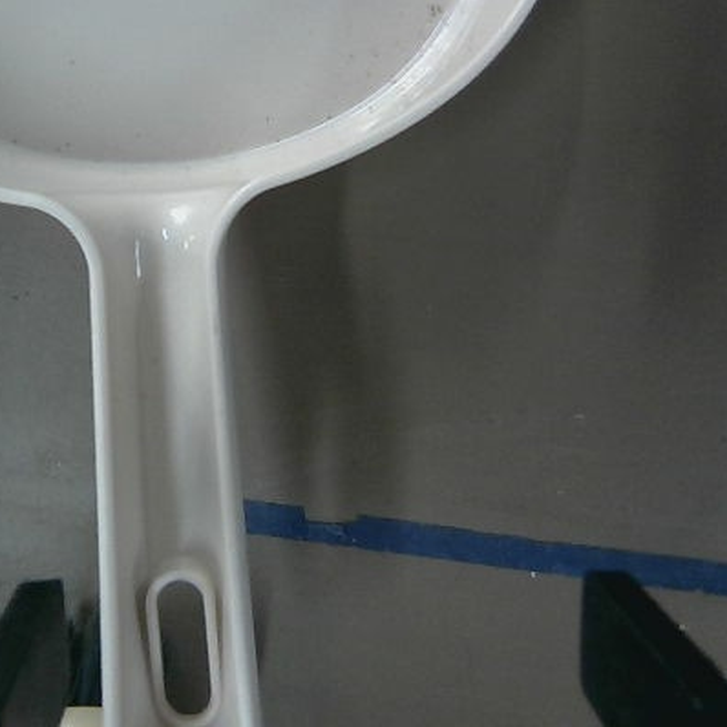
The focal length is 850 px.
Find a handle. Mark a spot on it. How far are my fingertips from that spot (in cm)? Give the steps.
Where the fingertips would meet: pixel (316, 594), depth: about 16.0 cm
Handle: pixel (167, 453), depth: about 18.0 cm
Ahead = object depth - fingertip depth = 18.0 - 16.0 = 2.0 cm
Right of the fingertips: about -3.0 cm
Down from the fingertips: about -2.3 cm
Total distance = sqrt(ahead^2 + right^2 + down^2) = sqrt(2.0^2 + (-3.0)^2 + (-2.3)^2) = 4.3 cm
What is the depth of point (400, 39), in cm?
24.6
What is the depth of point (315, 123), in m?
0.248
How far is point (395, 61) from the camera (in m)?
0.246
